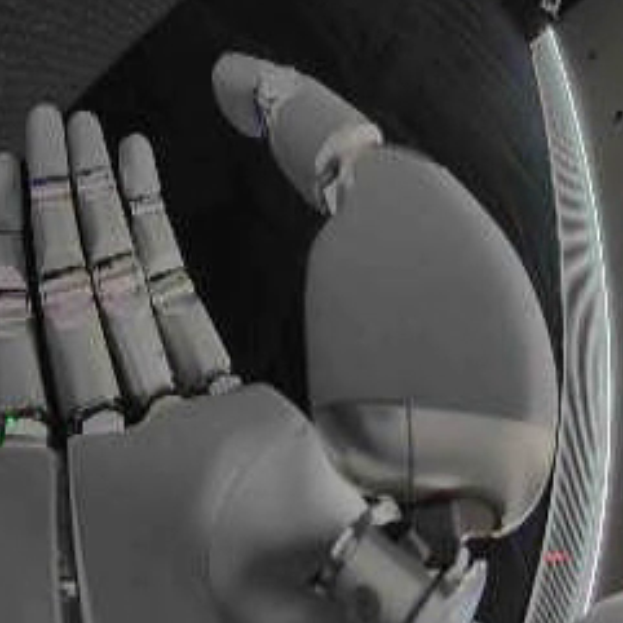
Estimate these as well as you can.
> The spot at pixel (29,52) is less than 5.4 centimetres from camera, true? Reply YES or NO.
NO.
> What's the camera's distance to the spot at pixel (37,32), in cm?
Approx. 12 centimetres.
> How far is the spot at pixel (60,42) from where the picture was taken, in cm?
Approx. 15 centimetres.
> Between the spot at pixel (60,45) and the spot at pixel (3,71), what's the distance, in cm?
Approx. 5 centimetres.
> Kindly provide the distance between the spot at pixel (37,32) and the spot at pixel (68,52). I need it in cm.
Approx. 5 centimetres.
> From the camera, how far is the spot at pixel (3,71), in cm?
Approx. 12 centimetres.
